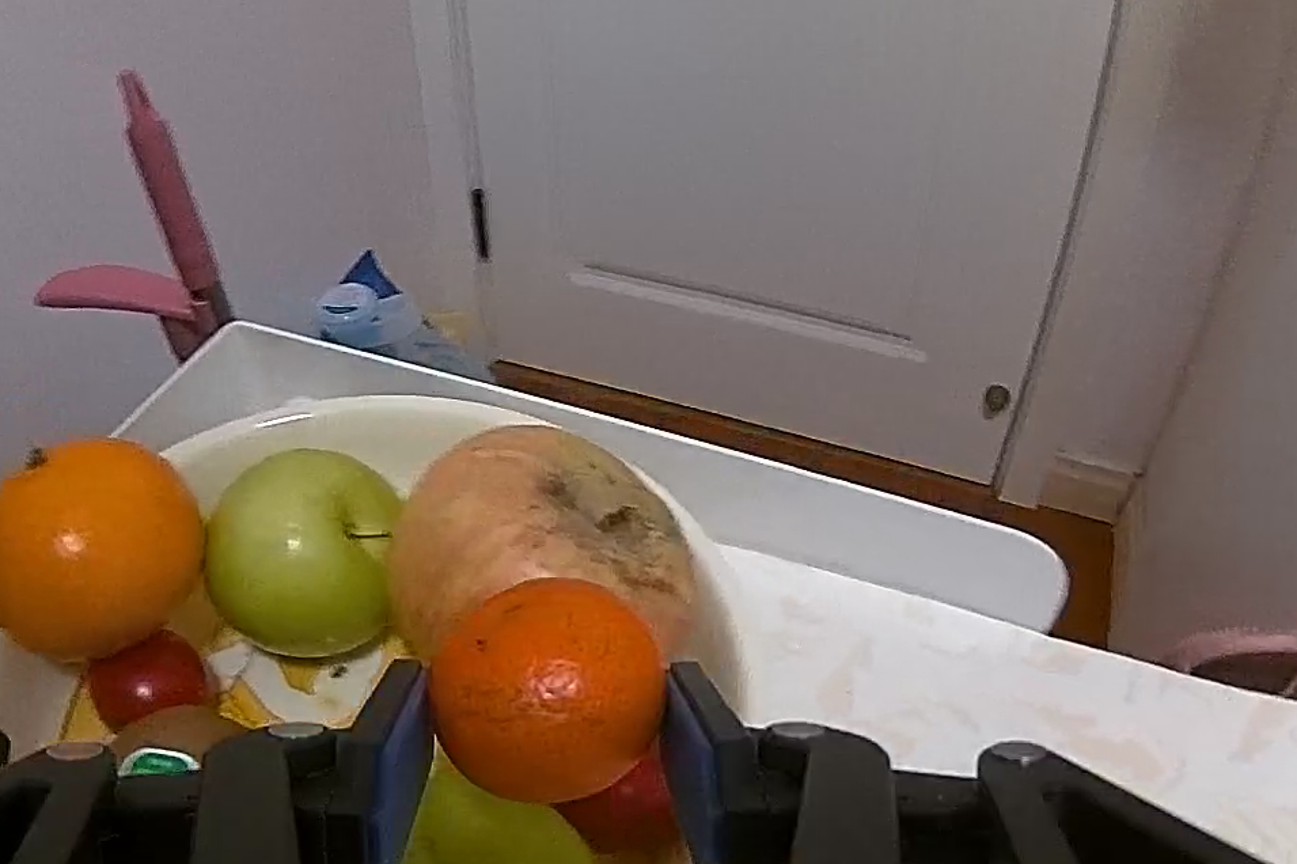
(1) which direction does the green apple located at (302, 549) need to be dragged to reach the tangerine, right or left? Format: JSON
Solution: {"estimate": "right"}
(2) Is the width of the tangerine shorter than 2 cm? Format: JSON
Solution: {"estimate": false}
(3) In this wrist-camera shot, is the large yellow-red apple located at (539, 508) to the right or the left of the green apple located at (302, 549)? Format: JSON
Solution: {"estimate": "right"}
(4) Horizontally, relative to the green apple located at (302, 549), is the white bowl located at (716, 590) left or right in the picture? Format: JSON
Solution: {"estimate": "right"}
(5) Would getting the large yellow-red apple located at (539, 508) to the tangerine involve moving it closer to the camera or farther from the camera? Format: JSON
Solution: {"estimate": "closer"}
(6) The white bowl located at (716, 590) is staying where it is; to get the tangerine there, must it go farther from the camera or closer to it? Format: JSON
Solution: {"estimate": "farther"}
(7) With the tangerine as the destination, does the green apple located at (302, 549) travel closer to the camera or farther from the camera? Format: JSON
Solution: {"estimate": "closer"}
